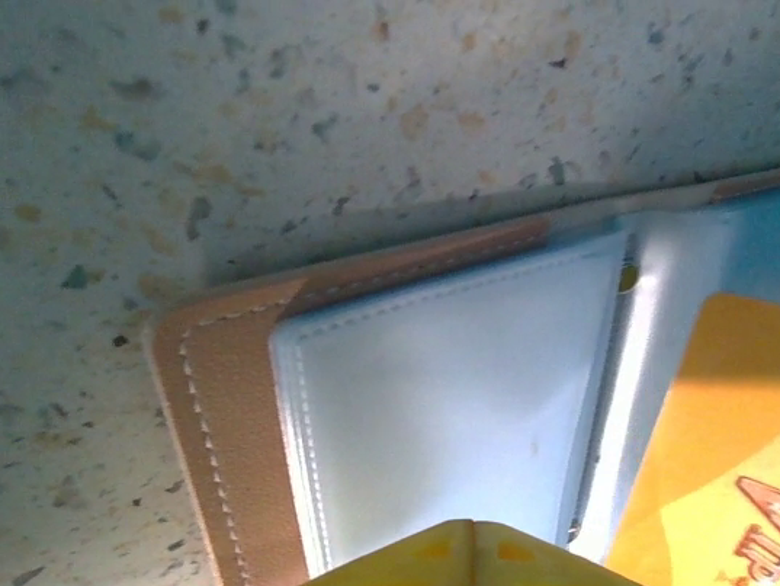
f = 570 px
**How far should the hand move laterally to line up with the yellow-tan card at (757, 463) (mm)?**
Estimate: 50 mm to the right.

